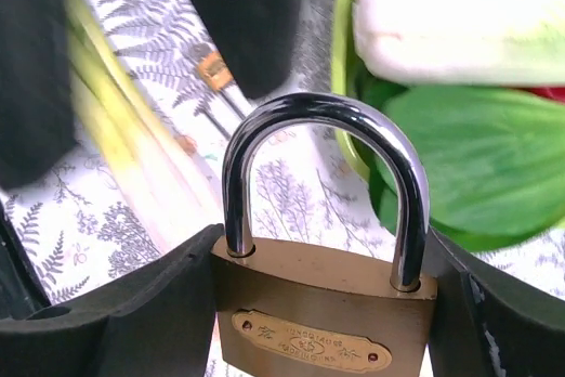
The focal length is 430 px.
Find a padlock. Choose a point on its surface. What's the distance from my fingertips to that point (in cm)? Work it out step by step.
Where the fingertips would meet: at (321, 234), depth ~ 14.9 cm
Padlock: at (318, 321), depth ~ 12.2 cm
Forward = object depth - fingertip depth = 12.2 - 14.9 = -2.7 cm
Right of the fingertips ~ 0.0 cm
Down from the fingertips ~ 2.2 cm
Total distance = sqrt(forward**2 + right**2 + down**2) = sqrt((-2.7)**2 + 0.0**2 + 2.2**2) = 3.5 cm
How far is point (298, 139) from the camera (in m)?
0.36
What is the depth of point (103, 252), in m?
0.35
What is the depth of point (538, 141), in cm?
23.5
